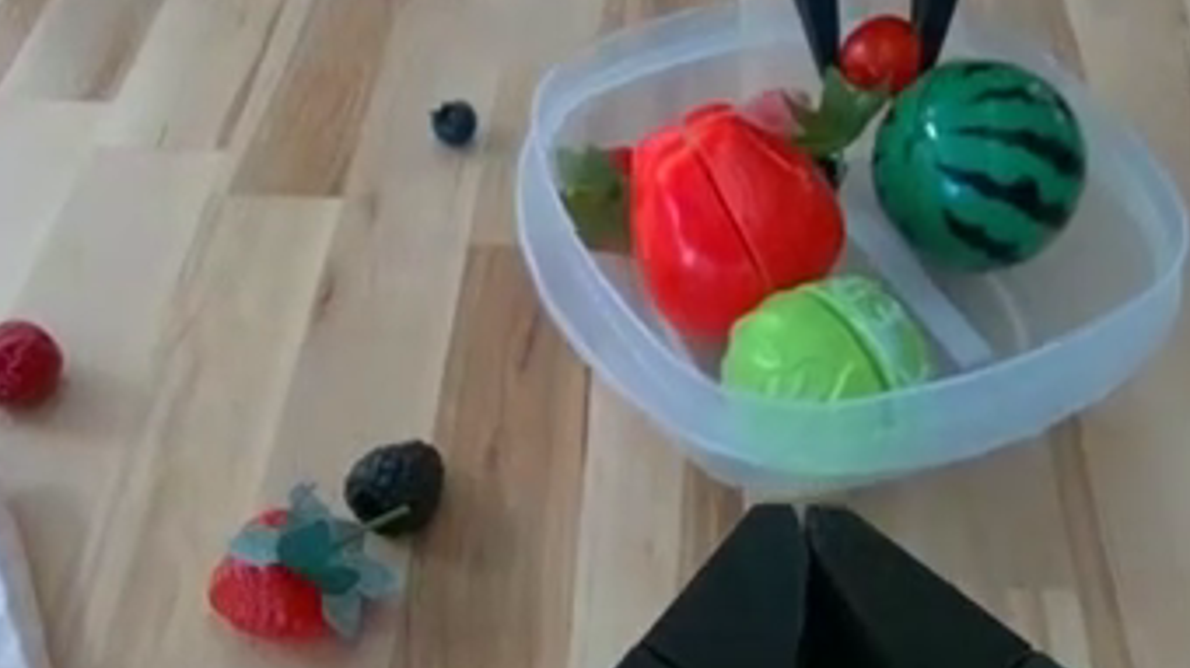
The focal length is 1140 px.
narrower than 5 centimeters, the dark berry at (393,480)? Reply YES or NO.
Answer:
YES
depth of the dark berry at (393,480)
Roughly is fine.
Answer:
29 centimeters
